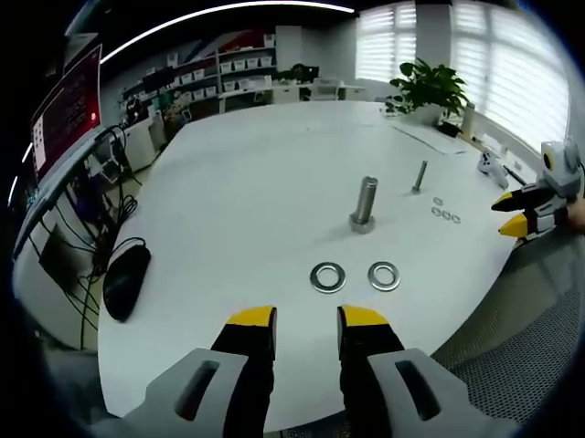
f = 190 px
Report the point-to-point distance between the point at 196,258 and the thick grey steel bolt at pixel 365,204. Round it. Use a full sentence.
Measured in 3D, the distance from the point at 196,258 to the thick grey steel bolt at pixel 365,204 is 0.21 meters.

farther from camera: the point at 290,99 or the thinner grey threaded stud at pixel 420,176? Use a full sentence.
Of the pair the point at 290,99 and the thinner grey threaded stud at pixel 420,176, the one farther out is the point at 290,99.

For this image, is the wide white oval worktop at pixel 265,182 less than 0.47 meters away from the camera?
Yes

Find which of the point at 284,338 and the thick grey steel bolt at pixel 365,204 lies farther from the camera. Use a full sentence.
Of the point at 284,338 and the thick grey steel bolt at pixel 365,204, the one farther from the camera is the thick grey steel bolt at pixel 365,204.

